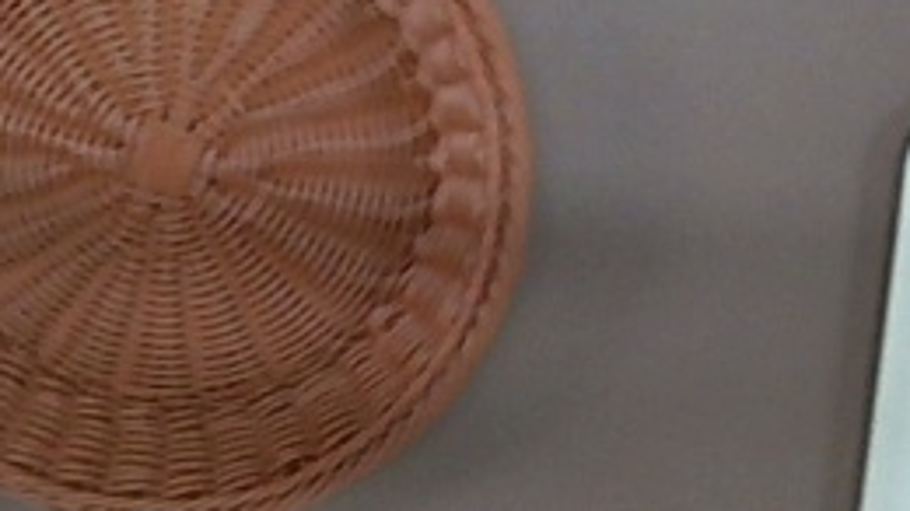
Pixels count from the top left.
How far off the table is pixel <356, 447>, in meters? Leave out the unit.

0.056

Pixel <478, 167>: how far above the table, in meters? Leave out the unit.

0.045

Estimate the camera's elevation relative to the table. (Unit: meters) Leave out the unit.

0.581

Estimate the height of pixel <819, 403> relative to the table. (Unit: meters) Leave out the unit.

0.000

